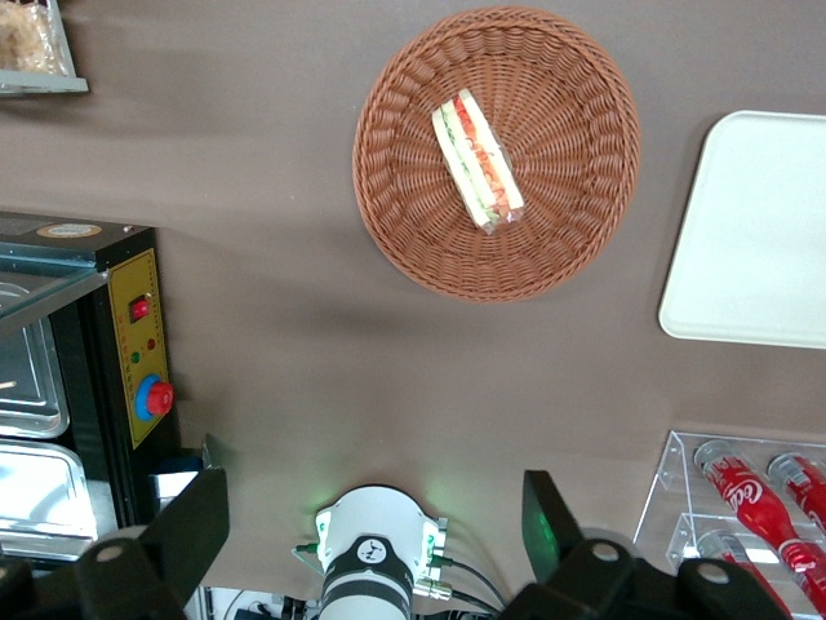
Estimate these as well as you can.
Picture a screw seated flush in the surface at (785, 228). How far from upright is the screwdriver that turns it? 0 degrees
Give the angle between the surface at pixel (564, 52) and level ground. 66 degrees
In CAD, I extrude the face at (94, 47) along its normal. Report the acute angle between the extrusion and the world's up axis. 0 degrees
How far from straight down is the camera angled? 22 degrees
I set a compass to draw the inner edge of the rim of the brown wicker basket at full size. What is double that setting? 0.273 m
